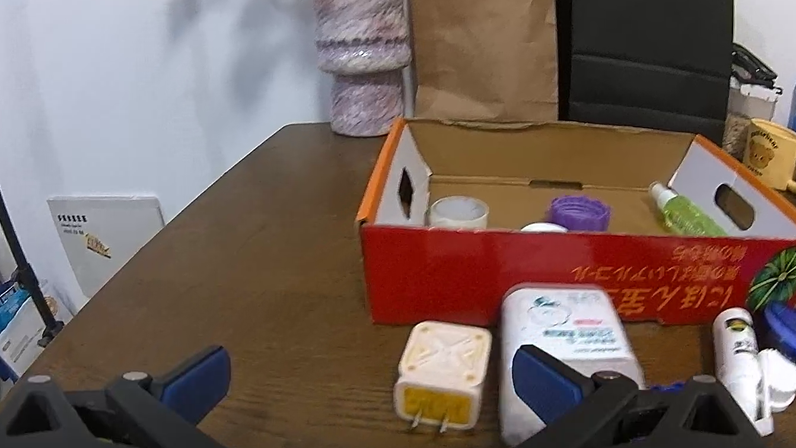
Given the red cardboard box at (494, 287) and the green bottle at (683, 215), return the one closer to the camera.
The red cardboard box is in front.
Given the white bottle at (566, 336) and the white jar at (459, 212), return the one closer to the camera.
The white bottle is in front.
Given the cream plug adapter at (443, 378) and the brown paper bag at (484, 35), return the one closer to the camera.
The cream plug adapter is in front.
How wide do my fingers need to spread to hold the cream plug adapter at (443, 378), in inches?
Approximately 1.6 inches.
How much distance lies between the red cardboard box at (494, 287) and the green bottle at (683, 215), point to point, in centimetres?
The distance is about 22.3 centimetres.
